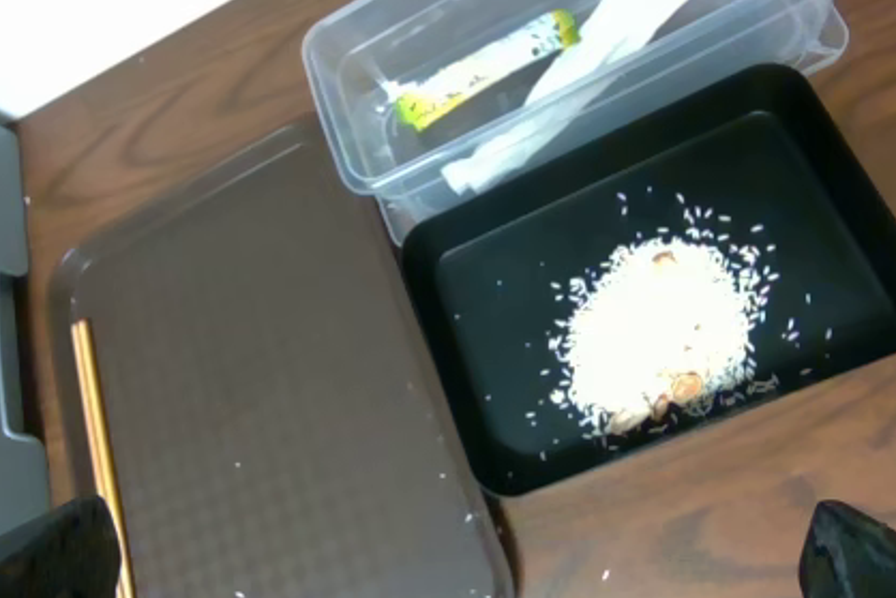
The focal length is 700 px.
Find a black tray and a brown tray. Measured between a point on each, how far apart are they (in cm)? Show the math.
Black tray: at (740, 148), depth ≈ 44.5 cm
Brown tray: at (324, 586), depth ≈ 45.9 cm
Gap across the image ≈ 39.3 cm
Depth gap = 45.9 − 44.5 = 1.4 cm
Total distance = √(gap across the image² + depth gap²) = √(39.3² + 1.4²) = 39.3 cm
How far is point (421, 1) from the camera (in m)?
0.47
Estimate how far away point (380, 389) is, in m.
0.48
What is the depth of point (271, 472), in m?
0.49
